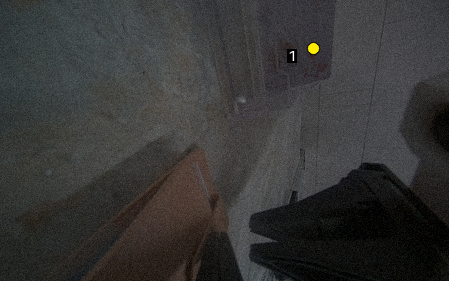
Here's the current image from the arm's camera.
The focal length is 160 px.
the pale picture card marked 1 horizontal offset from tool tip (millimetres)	right 77
